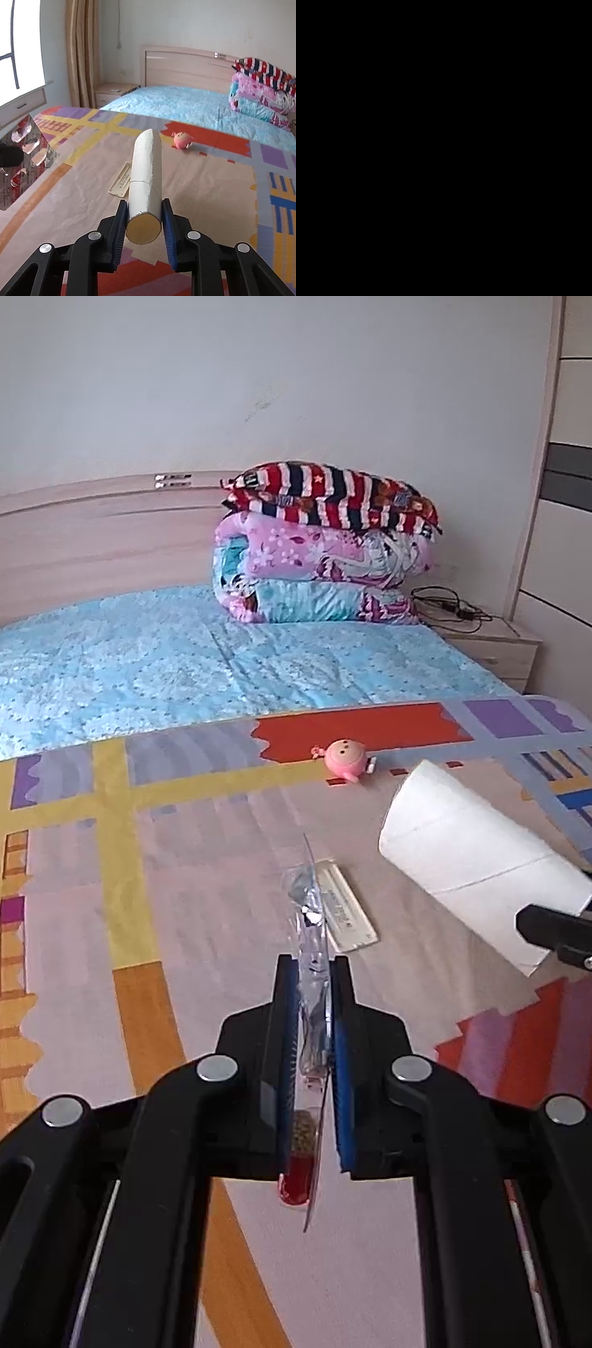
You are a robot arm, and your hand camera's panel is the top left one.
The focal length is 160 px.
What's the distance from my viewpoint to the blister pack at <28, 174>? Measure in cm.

approx. 13.0 cm

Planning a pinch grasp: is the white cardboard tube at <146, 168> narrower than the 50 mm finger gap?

yes

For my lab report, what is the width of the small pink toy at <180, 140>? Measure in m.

approx. 0.033 m

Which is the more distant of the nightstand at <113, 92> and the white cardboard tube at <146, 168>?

the nightstand

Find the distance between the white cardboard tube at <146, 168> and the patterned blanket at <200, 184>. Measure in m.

approx. 0.121 m

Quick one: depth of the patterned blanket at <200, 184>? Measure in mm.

approx. 217 mm

